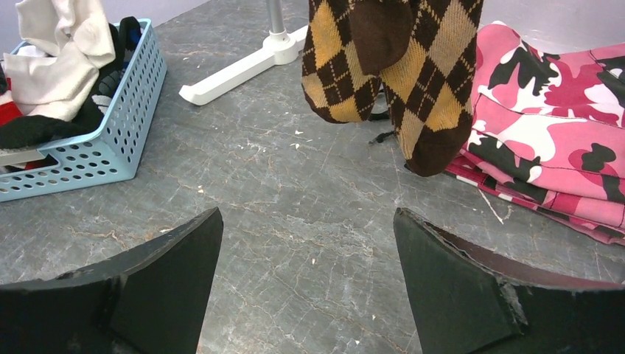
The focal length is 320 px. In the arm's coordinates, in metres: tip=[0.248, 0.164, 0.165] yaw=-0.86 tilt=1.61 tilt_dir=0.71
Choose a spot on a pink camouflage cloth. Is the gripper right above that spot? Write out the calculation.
Pink camouflage cloth: at (543, 150)
Going straight down, the gripper lands at: (326, 321)
Error right in the picture ≈ 0.226 m
Error up in the picture ≈ 0.146 m
Picture right, in the arm's axes = (cos(yaw), sin(yaw)) = (cos(-0.86), sin(-0.86)) = (0.652, -0.758)
Picture up, in the arm's axes = (-sin(yaw), cos(yaw)) = (0.758, 0.652)
Move = error right * picture right + error up * picture up = 0.226 * (0.652, -0.758) + 0.146 * (0.758, 0.652) = (0.258, -0.076) m
New position = tip + move = (0.248, 0.164) + (0.258, -0.076) = (0.506, 0.088) m
Distance to move = sqrt(0.258^2 + (-0.076)^2) = 0.269 m
Lined up (within 0.02 m)? 0.269 >= 0.02, so no
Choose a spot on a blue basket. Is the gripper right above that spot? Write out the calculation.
Blue basket: at (98, 156)
Going straight down, the gripper lands at: (326, 321)
Error right in the picture ≈ -0.249 m
Error up in the picture ≈ 0.166 m
Picture right, in the arm's axes = (cos(yaw), sin(yaw)) = (cos(-0.86), sin(-0.86)) = (0.652, -0.758)
Picture up, in the arm's axes = (-sin(yaw), cos(yaw)) = (0.758, 0.652)
Move = error right * picture right + error up * picture up = -0.249 * (0.652, -0.758) + 0.166 * (0.758, 0.652) = (-0.037, 0.297) m
New position = tip + move = (0.248, 0.164) + (-0.037, 0.297) = (0.211, 0.461) m
Distance to move = sqrt((-0.037)^2 + 0.297^2) = 0.299 m
Lined up (within 0.02 m)? 0.299 >= 0.02, so no
